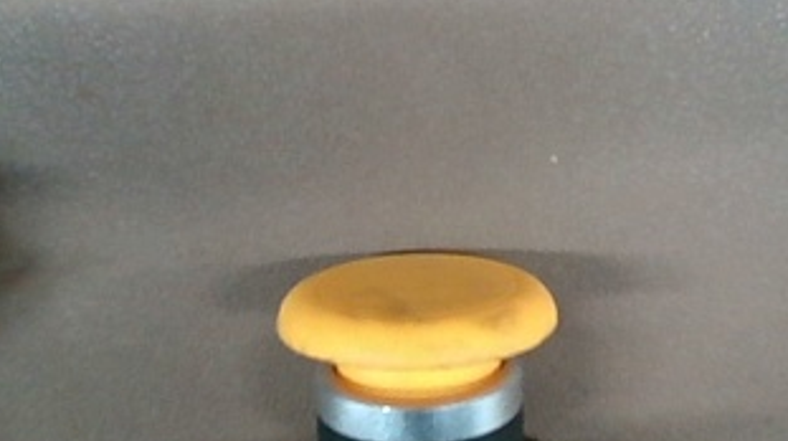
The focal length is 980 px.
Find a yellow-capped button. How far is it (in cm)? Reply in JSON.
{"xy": [414, 328], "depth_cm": 13.3}
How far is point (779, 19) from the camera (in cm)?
15.0
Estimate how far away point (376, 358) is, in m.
0.131
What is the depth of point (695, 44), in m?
0.151
